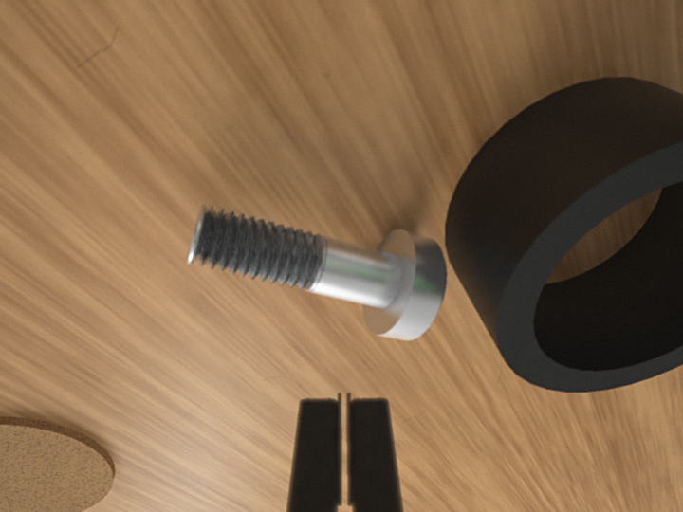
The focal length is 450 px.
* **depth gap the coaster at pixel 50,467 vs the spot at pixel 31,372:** 33 mm
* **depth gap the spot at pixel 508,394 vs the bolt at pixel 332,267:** 103 mm
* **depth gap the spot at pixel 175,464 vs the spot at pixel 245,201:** 84 mm
